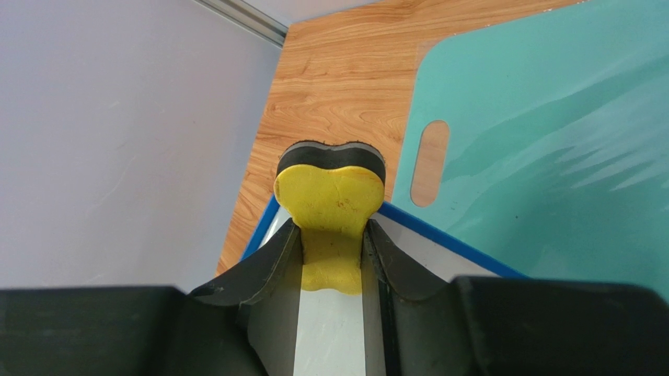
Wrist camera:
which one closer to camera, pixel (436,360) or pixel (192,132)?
pixel (436,360)
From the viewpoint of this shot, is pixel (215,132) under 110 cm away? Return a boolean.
True
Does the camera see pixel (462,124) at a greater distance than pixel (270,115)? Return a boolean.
False
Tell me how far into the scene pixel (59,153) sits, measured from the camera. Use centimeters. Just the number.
49.0
